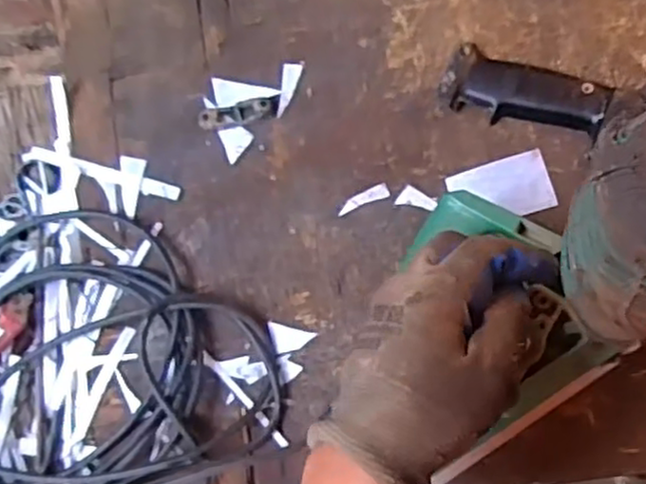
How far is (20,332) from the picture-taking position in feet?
2.127

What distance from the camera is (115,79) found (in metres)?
0.672

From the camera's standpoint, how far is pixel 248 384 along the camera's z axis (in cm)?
59.5

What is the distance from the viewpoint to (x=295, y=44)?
0.639 meters

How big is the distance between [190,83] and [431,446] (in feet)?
1.461

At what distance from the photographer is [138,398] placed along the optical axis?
0.619 meters

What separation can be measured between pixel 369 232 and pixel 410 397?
0.977 ft

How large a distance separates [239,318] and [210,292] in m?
0.034

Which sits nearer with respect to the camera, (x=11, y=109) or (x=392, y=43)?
(x=392, y=43)

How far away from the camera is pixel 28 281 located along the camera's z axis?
65.7 cm

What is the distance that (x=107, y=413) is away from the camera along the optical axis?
2.040 ft

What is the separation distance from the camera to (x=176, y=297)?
612 mm

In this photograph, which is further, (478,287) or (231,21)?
(231,21)

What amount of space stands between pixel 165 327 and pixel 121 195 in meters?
0.123

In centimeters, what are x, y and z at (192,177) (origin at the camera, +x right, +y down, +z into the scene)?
(-10.5, -5.2, 64.3)

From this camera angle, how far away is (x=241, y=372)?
599mm

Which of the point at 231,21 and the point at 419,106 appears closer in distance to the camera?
the point at 419,106

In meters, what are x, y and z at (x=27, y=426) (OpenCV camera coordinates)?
(-0.247, 0.163, 0.651)

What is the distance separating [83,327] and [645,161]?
0.563 metres

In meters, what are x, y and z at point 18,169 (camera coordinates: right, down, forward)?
(-0.255, -0.058, 0.687)

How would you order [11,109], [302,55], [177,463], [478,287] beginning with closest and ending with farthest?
[478,287] → [177,463] → [302,55] → [11,109]

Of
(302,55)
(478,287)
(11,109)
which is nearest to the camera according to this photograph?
(478,287)

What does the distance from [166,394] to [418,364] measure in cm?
34.8
